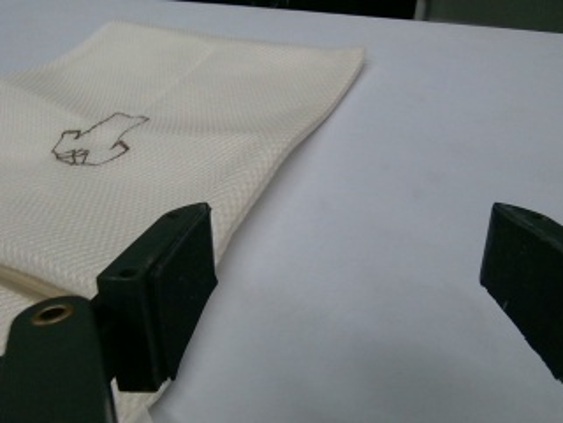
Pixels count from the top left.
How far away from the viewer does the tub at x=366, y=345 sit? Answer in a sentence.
I can't find the tub in this picture.

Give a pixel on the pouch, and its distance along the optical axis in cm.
x=101, y=166, 26.1 cm

